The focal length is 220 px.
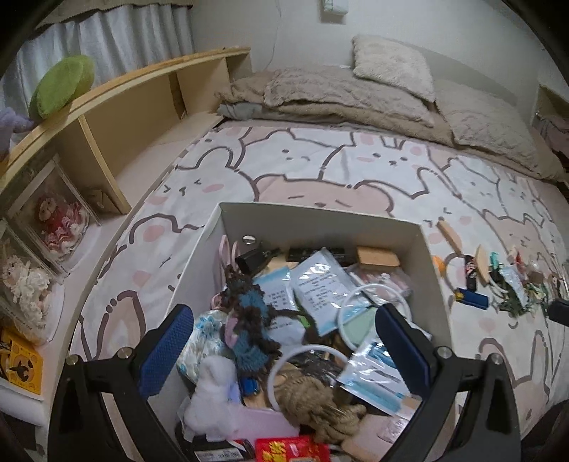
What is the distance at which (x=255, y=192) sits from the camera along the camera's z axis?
1.519 feet

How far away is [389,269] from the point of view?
250 mm

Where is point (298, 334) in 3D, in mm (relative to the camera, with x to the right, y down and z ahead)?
(17, 91, 206)

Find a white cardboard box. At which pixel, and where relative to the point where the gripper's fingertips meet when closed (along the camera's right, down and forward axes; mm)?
(320, 221), offset (47, -62, 136)

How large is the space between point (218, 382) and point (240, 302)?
8.0 centimetres

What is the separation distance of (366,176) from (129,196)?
0.591 metres

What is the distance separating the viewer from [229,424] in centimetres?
13.7

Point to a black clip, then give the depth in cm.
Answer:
[250,261], 27.5 cm

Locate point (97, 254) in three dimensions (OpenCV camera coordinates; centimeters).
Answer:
(-37.5, 2.2, 32.7)

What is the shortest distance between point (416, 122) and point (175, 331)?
0.936 meters

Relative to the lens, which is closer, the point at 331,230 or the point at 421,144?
the point at 331,230

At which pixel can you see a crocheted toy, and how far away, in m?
(248,320), 0.187 m

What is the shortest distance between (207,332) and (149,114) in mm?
862

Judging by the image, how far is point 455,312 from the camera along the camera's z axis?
259 millimetres

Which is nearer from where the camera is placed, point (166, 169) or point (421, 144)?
point (166, 169)

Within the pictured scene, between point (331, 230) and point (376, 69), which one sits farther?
point (376, 69)

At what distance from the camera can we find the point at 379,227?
0.255 metres

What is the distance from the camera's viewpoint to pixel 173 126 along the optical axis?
2.503ft

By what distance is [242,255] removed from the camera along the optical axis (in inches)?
11.12

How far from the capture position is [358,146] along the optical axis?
1.953 feet
